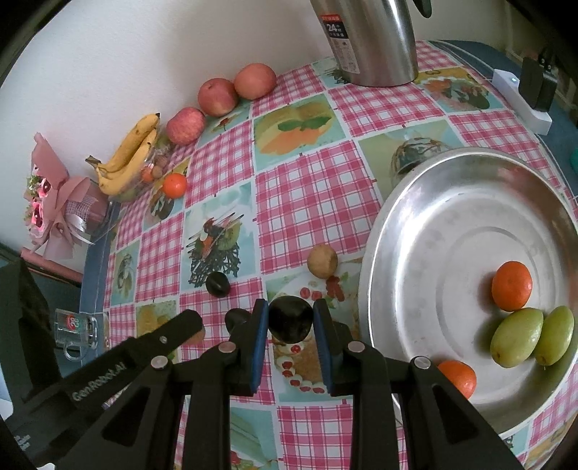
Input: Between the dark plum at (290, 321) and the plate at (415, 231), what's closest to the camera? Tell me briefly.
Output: Going with the dark plum.
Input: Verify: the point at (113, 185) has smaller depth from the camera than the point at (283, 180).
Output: No.
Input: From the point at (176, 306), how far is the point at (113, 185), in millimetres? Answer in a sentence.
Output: That's roughly 328 mm.
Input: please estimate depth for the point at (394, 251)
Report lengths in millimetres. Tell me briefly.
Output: Estimated at 153 mm.
